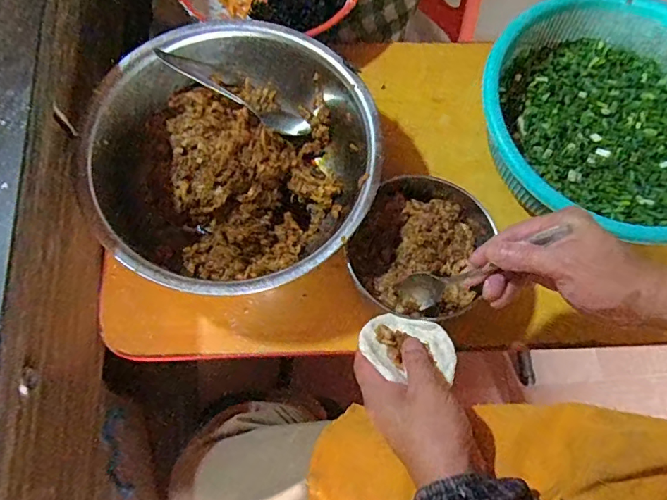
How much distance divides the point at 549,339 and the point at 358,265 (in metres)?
0.215

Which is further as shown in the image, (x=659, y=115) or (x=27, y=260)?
(x=659, y=115)

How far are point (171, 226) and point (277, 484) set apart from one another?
0.908 ft

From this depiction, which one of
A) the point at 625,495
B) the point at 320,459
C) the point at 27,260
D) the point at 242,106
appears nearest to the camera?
the point at 625,495

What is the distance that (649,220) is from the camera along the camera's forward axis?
19.53 inches

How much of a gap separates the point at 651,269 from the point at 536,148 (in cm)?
21.7

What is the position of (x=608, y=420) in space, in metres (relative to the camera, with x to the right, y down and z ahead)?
(0.207, 0.129, 0.367)

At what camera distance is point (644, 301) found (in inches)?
12.97

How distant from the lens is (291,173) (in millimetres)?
531

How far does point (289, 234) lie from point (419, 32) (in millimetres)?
1111

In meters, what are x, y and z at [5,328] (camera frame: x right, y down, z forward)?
(-0.220, 0.053, 0.327)

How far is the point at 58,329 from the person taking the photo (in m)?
0.426

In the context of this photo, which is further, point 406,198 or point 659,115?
point 659,115

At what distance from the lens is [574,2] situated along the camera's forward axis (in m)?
0.536

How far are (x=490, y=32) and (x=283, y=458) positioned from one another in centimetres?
136.2

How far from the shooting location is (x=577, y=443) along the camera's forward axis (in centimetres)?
35.8

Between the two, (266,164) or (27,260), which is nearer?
(27,260)

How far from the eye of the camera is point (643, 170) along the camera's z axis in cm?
53.6

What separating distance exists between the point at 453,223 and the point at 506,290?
4.78 inches

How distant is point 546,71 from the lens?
0.563 meters

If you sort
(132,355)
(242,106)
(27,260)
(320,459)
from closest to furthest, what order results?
(27,260) → (320,459) → (132,355) → (242,106)

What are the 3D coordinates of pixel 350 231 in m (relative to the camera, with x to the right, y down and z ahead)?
(0.015, -0.017, 0.437)

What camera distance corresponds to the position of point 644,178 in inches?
20.77
